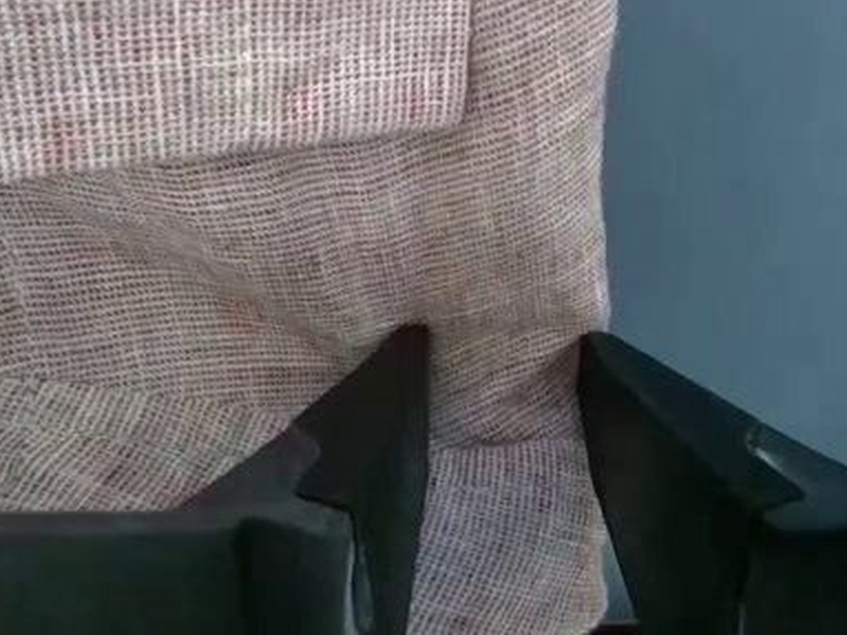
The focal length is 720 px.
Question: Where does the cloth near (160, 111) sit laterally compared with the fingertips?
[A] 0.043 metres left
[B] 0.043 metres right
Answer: A

